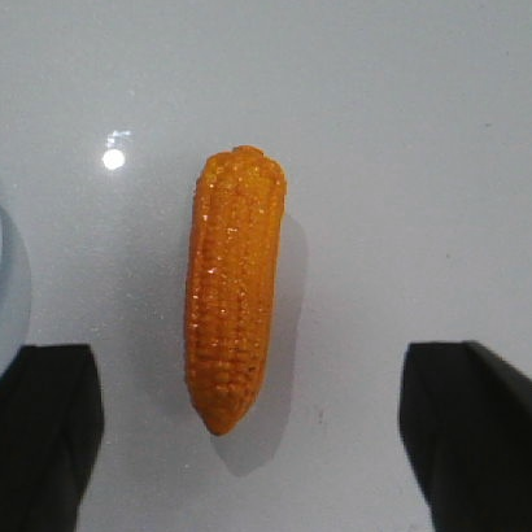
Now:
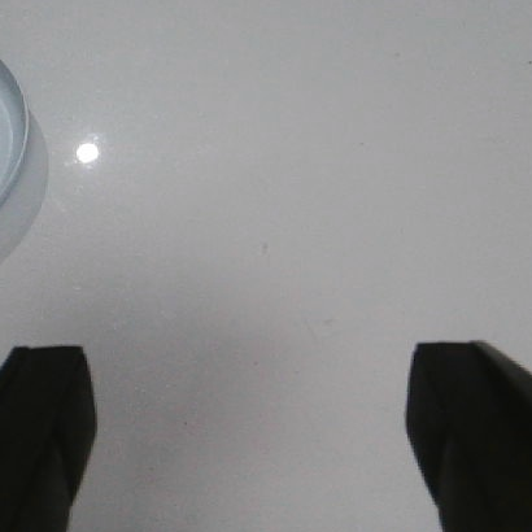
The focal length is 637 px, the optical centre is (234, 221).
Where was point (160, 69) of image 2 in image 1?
[175, 155]
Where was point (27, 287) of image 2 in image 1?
hidden
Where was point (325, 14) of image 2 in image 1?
[386, 71]
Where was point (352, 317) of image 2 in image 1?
hidden
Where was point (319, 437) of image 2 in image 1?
out of view
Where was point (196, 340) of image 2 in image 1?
out of view
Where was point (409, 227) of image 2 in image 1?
hidden
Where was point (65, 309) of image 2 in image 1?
hidden
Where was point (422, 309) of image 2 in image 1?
out of view
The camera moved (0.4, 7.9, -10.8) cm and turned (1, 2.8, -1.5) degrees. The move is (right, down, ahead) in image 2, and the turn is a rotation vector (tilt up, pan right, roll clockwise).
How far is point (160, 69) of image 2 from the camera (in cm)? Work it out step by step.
Same point in image 1: (175, 155)
Lens distortion: small
Corrected for the turn = (175, 155) rotated by (-1, -2.8, 1.5) degrees = (145, 164)
Parallax in y = 164 - 69 = 95 px
Pixels from centre = 164 - 221 = -57 px
Depth = (focal length · move down - pixels from centre · move ahead) / parallax = (637 · 7.9 - (-57) · (-10.8)) / 95 = (5032.3 - 615.6) / 95 = 4416.7 / 95 = 46.5 cm
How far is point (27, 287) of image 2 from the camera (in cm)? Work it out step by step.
Same point in image 1: hidden, so can't triangulate
Estimated depth ≈ 39.9 cm
